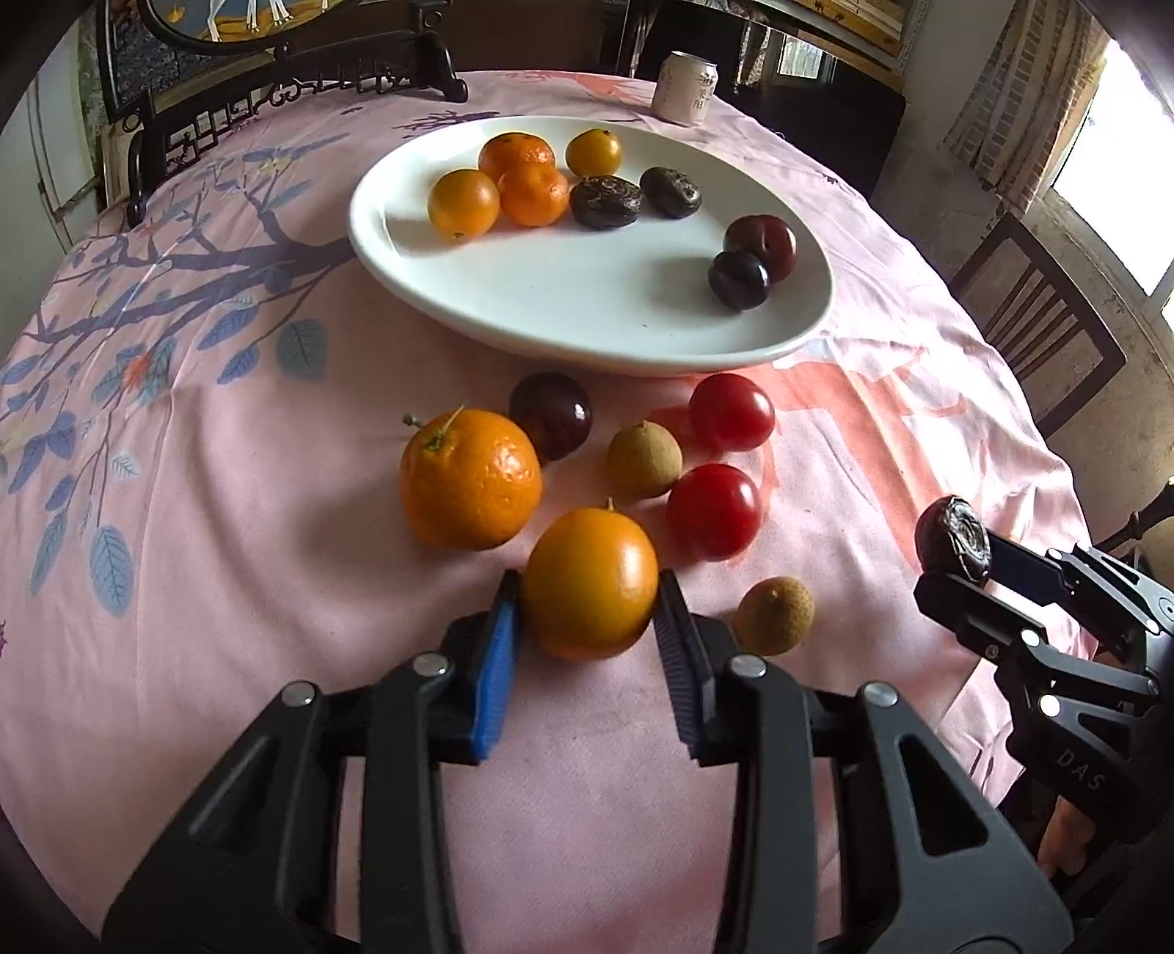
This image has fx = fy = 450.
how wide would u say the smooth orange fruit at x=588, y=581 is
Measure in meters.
0.034 m
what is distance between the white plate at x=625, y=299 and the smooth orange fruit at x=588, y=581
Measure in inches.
5.5 in
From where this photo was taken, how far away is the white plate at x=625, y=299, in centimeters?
19.5 cm
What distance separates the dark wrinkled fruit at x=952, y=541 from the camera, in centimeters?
11.4 cm
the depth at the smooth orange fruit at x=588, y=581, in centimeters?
10.1 cm
